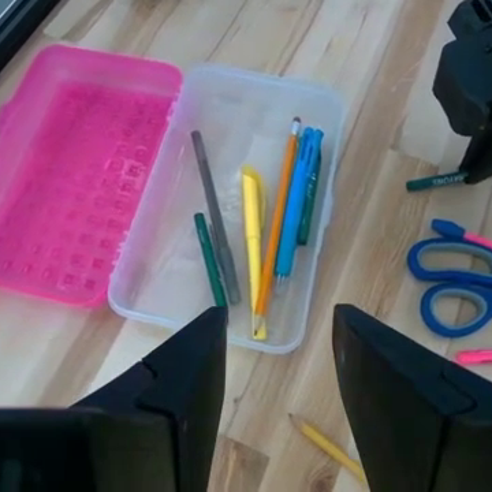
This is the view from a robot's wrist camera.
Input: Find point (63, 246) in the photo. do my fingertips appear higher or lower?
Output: Lower.
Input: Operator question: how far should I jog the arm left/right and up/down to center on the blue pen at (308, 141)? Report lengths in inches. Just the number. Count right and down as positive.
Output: 1.7, -0.6
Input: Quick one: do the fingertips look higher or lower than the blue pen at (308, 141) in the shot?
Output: Lower.
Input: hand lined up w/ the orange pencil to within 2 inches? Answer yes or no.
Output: No.
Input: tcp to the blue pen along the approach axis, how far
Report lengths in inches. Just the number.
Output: 10.8
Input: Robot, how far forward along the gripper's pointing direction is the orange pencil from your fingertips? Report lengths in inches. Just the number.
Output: 7.8
